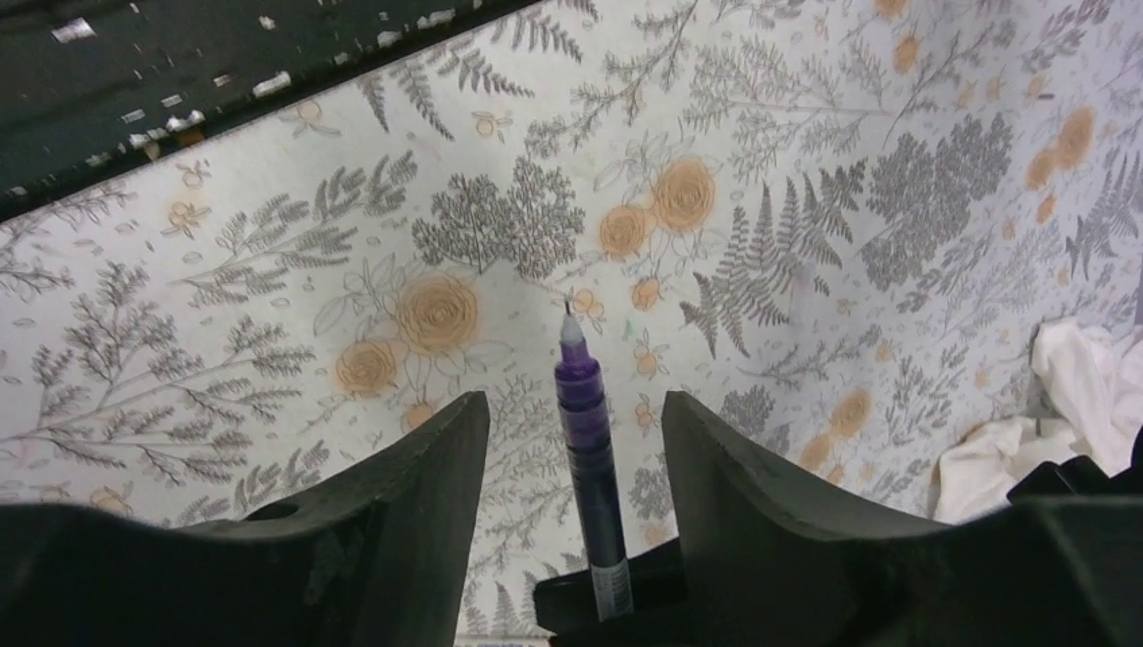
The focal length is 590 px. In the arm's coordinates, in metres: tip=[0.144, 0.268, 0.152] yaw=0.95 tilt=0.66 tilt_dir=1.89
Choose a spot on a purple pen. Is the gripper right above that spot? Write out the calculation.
Purple pen: pixel (581, 396)
Spot straight below the gripper: (445, 270)
Gap right in the image: about -0.012 m, ignoring height (the point only appears right of the landing spot because of the viewpoint)
Gap up in the image: about 0.016 m, ignoring height (the point only appears below the landing spot because of the viewpoint)
Image right, in the arm's axes = (cos(yaw), sin(yaw)) = (cos(0.95), sin(0.95)) = (0.582, 0.813)
Image up, in the arm's axes = (-sin(yaw), cos(yaw)) = (-0.813, 0.582)
Move = gap right * image right + gap up * image up = -0.012 * (0.582, 0.813) + 0.016 * (-0.813, 0.582) = (-0.020, 0.000) m
Target = tip + move = (0.144, 0.268) + (-0.020, 0.000) = (0.124, 0.268) m
Distance to move = sqrt((-0.020)^2 + 0.000^2) = 0.02000 m
Lined up (within 0.02 m)? 0.02000 >= 0.02, so no
